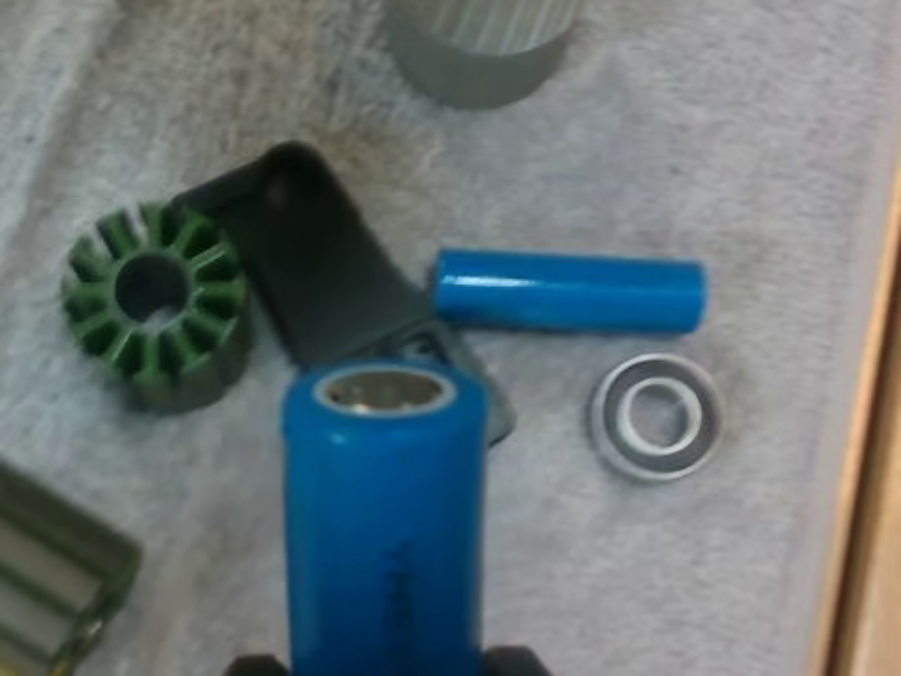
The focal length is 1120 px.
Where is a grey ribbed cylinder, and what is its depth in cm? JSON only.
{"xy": [480, 8], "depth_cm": 26.3}
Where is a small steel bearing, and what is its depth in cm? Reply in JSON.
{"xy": [656, 416], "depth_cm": 26.9}
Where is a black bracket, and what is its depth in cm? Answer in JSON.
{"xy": [320, 265], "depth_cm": 26.2}
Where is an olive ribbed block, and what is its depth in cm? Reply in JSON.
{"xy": [12, 571], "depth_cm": 22.7}
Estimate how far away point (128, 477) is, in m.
0.264
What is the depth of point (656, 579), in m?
0.262
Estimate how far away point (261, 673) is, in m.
0.084
